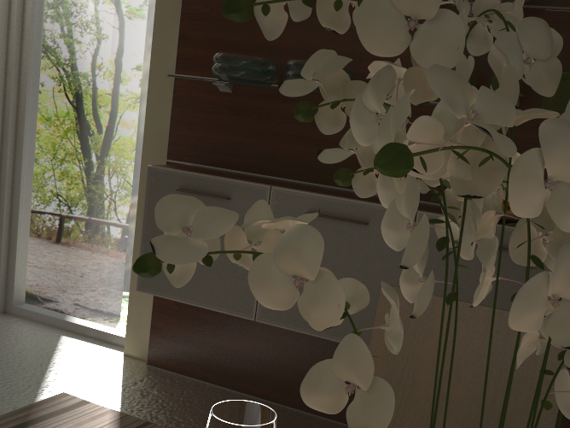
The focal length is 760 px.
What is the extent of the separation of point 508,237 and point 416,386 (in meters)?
1.42

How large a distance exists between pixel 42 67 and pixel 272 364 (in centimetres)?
210

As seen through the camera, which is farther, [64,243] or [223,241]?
[64,243]

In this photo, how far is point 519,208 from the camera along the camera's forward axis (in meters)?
0.30

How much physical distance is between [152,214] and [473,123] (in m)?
3.15

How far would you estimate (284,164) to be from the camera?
11.2ft

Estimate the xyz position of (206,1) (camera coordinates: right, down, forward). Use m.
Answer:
(-0.36, -0.98, 3.56)

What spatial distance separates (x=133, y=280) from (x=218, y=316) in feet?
1.81

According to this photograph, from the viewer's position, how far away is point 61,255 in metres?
4.25

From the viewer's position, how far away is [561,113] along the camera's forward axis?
106 inches

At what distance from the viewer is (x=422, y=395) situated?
136cm

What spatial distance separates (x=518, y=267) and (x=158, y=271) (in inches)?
96.3

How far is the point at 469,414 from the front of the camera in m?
1.31

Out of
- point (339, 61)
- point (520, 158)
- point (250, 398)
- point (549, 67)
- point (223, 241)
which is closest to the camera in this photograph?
point (520, 158)

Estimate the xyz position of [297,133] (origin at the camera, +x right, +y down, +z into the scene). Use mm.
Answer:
(55, -355, 3383)

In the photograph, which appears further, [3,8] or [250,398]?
[3,8]

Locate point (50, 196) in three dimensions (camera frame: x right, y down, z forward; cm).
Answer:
(-130, -9, 426)

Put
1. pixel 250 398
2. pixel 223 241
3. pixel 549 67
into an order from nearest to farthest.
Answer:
pixel 549 67 → pixel 223 241 → pixel 250 398

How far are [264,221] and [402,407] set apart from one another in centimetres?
108

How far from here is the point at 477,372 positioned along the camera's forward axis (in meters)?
1.33

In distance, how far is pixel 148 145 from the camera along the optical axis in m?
3.80

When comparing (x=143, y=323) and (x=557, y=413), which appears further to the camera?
(x=143, y=323)

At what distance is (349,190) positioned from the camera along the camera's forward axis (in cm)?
329
